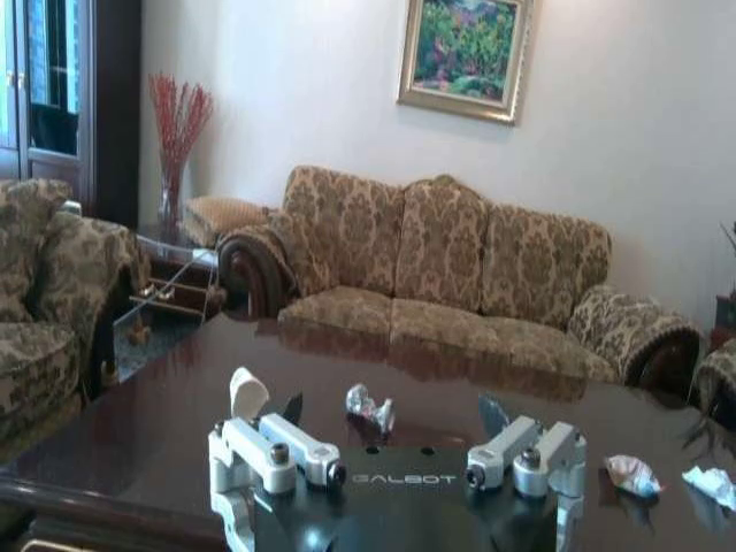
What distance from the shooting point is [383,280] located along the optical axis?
7.646ft

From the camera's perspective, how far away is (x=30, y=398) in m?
1.02

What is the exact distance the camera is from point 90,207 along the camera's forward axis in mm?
2321

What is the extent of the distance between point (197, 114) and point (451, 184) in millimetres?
1764

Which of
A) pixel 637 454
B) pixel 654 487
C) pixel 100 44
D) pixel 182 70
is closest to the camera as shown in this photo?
pixel 654 487

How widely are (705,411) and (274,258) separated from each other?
2.04 meters

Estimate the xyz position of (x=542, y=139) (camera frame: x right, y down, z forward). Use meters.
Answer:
(1.146, -0.703, 2.542)

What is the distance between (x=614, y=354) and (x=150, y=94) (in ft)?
10.30

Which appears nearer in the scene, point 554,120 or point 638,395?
point 638,395

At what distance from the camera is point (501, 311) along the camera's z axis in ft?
7.49

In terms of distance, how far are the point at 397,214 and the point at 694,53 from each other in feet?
6.87

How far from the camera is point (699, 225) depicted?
2545 millimetres

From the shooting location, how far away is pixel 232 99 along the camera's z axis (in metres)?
2.62

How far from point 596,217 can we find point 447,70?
4.177 ft

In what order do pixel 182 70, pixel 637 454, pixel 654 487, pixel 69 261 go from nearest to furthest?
1. pixel 654 487
2. pixel 637 454
3. pixel 69 261
4. pixel 182 70

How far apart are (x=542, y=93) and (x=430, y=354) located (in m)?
1.88

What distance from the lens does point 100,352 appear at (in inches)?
52.06

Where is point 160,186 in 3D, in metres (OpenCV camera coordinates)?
(-1.551, -0.493, 2.707)

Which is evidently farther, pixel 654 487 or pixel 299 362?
pixel 299 362

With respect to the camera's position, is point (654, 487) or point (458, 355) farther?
point (458, 355)

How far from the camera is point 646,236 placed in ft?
8.42

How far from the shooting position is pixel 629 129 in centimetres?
250.4

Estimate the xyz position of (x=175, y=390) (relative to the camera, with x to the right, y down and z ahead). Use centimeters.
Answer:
(-45.5, 19.4, 85.2)
